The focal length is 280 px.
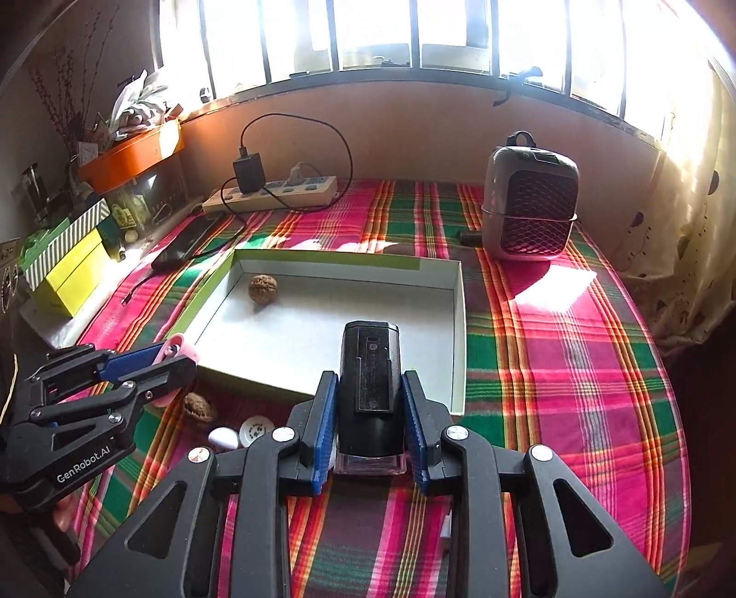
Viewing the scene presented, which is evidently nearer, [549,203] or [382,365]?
[382,365]

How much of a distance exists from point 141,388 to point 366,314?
0.625 feet

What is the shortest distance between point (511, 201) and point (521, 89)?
0.961ft

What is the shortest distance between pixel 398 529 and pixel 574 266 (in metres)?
0.353

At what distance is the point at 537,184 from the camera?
0.227 m

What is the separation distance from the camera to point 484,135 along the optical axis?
1.296 feet

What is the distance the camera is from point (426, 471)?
0.218 ft

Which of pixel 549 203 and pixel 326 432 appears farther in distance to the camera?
pixel 549 203

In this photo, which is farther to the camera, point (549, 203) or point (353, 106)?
point (353, 106)

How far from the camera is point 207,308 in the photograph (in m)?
0.255

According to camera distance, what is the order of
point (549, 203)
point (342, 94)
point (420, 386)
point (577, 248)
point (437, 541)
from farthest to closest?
1. point (342, 94)
2. point (577, 248)
3. point (549, 203)
4. point (437, 541)
5. point (420, 386)

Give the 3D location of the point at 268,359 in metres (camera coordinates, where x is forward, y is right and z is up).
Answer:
(0.226, -0.082, -0.043)

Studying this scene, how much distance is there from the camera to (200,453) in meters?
0.063

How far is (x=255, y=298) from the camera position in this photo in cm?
26.2

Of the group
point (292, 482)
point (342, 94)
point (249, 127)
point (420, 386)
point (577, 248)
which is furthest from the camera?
point (249, 127)

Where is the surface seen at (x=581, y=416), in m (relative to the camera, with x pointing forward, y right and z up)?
(0.163, 0.170, -0.086)

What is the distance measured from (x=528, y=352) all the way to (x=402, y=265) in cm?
14.0

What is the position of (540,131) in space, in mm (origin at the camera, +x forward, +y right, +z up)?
(357, 308, 313)

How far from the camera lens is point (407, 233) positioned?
1.161 ft

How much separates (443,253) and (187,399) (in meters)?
0.295

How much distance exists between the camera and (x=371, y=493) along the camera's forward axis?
15.0 centimetres

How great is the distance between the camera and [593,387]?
0.587 ft

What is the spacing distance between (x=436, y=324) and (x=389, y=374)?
0.142m
